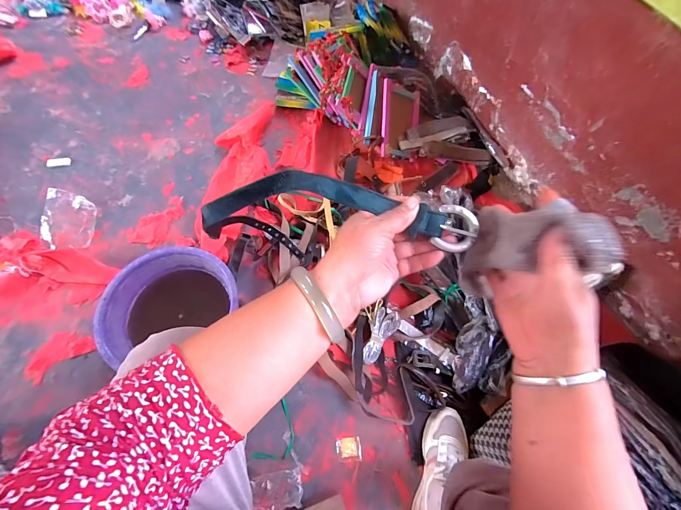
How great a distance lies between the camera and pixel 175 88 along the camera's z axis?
1.12 m

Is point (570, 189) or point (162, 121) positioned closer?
point (570, 189)

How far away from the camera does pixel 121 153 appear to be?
96.4cm

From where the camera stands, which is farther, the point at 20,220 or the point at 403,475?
the point at 20,220

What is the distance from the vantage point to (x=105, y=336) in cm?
67.3

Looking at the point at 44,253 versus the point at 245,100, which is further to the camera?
the point at 245,100

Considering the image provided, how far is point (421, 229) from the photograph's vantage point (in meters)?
0.30

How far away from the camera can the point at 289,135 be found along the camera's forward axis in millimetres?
1062

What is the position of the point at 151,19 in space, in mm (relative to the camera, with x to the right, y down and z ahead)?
(-742, -922, 1223)

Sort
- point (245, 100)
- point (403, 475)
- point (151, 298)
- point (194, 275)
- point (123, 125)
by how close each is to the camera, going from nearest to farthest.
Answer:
point (403, 475) < point (151, 298) < point (194, 275) < point (123, 125) < point (245, 100)

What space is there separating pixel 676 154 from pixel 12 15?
2.15 m

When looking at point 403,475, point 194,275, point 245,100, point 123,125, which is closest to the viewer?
point 403,475

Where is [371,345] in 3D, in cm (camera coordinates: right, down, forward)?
(7.5, 22.0, 75.6)

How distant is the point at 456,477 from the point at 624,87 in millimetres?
878

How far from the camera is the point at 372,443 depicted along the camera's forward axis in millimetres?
707

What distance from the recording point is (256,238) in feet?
2.88

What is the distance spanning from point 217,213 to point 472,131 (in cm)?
97.5

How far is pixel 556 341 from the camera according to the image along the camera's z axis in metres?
0.25

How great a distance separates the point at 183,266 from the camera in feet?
2.59

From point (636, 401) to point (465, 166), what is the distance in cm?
76.3

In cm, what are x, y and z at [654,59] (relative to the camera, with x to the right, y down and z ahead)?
(62.8, -39.1, 62.4)

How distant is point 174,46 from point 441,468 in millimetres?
1600

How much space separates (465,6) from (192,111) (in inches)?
38.05
